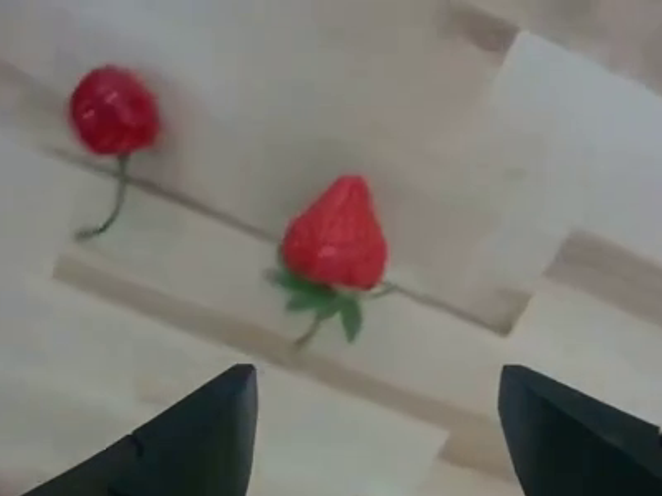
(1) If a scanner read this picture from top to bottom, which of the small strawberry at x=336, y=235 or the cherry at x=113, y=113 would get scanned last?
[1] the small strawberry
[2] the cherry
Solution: 1
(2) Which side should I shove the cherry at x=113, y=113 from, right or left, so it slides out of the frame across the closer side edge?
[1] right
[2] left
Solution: 1
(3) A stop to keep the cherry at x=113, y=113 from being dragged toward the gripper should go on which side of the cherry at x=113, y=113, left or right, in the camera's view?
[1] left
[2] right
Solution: 2
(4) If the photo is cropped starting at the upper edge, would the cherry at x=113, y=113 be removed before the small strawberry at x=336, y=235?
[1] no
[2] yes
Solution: 2
